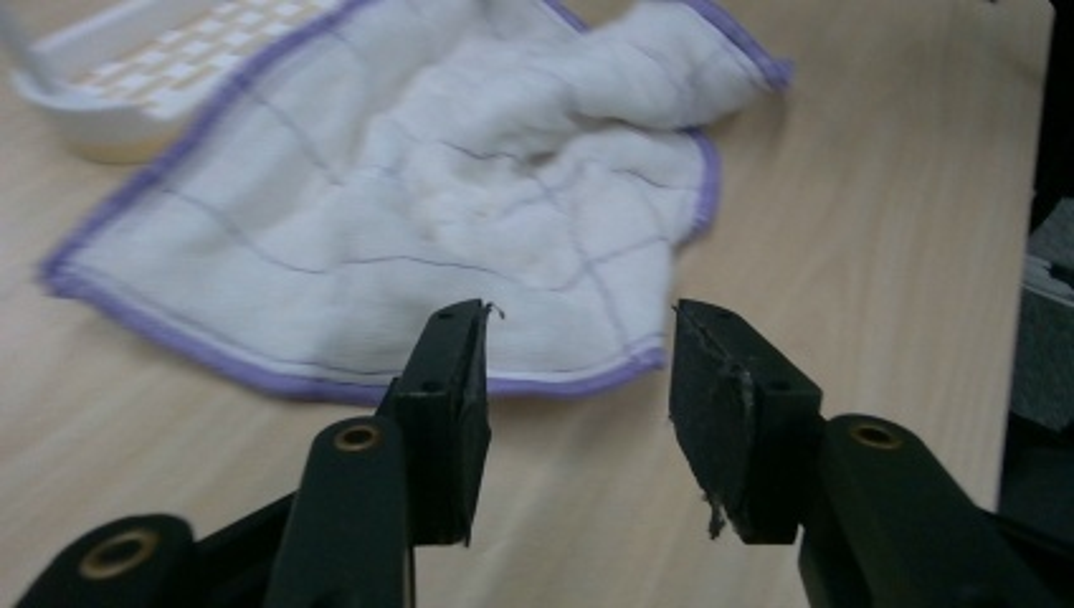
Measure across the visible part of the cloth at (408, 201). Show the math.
Real span ≈ 21.9 cm
Edges: (107, 201), (715, 201)
Span in pixels = 715 - 107 = 608 px
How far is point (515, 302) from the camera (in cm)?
17.4
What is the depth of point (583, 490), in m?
0.15
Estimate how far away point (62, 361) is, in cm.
16.7
